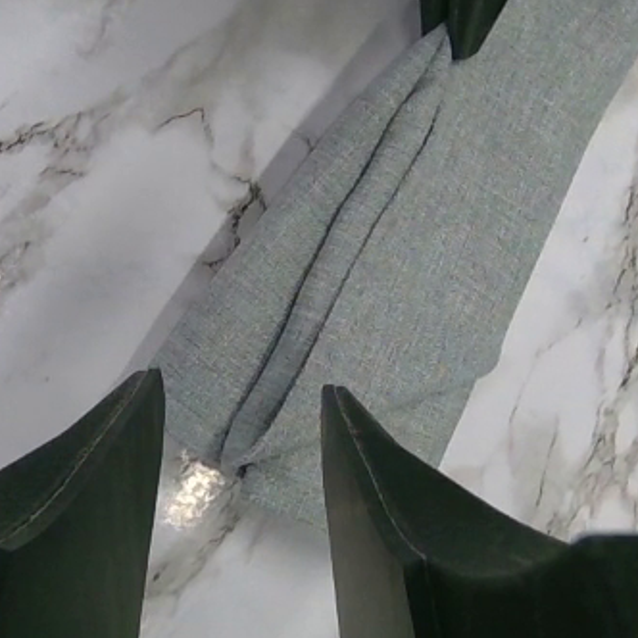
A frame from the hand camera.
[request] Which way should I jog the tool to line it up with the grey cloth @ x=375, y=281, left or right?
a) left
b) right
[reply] b
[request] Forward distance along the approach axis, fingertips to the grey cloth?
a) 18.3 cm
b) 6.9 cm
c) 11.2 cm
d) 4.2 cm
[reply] b
